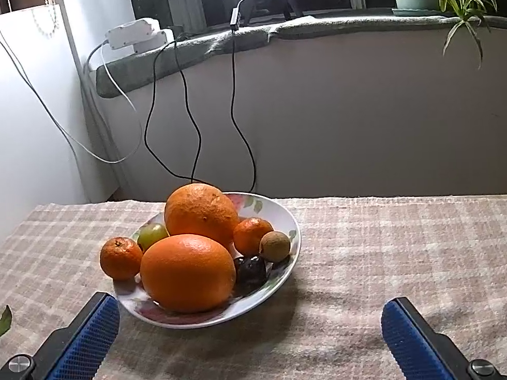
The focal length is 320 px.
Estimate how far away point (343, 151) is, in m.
0.63
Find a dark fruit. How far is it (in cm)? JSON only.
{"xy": [251, 269], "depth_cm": 25.2}
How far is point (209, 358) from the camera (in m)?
0.22
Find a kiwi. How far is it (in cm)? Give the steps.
Location: (275, 245)
Edge pixels: (258, 244), (290, 249)
Apparent size = √((290 - 258)² + (249 - 244)²) = 32 px
True size ≈ 2.6 cm
Distance = focal length × true size / apparent size = 320 × 2.6 / 32 = 26.0 cm
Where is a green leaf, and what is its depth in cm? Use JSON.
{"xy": [1, 322], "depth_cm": 27.6}
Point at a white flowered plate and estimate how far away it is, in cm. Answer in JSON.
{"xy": [288, 217], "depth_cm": 30.3}
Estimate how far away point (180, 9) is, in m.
1.15
